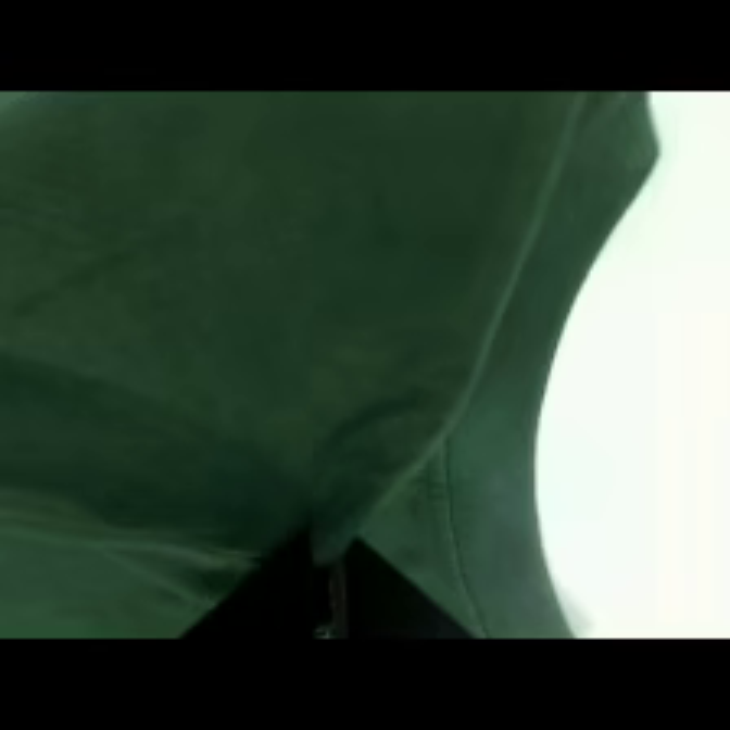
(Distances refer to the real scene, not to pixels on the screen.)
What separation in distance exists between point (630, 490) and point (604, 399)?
0.030 metres

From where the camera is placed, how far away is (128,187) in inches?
6.81

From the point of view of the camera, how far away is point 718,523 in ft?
0.685

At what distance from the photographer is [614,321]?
0.612ft

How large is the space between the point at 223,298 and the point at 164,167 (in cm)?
3.2

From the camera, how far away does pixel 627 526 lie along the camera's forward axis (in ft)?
0.703

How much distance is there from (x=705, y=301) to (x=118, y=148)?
142 millimetres

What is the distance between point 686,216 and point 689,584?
0.363ft

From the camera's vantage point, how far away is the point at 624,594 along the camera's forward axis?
22.6 cm

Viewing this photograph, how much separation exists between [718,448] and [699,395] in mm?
17

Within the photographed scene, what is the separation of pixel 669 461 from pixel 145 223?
15.0 centimetres

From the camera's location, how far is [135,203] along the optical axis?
17.4cm

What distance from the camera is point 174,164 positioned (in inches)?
6.68

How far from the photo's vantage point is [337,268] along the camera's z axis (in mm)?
175

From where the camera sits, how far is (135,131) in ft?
0.548

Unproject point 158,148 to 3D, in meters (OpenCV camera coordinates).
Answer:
(-0.036, -0.058, 0.168)

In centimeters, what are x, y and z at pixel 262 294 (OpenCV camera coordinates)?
(-1.3, -2.6, 17.8)

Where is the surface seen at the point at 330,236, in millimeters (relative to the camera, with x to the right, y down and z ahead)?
(3, -39, 173)
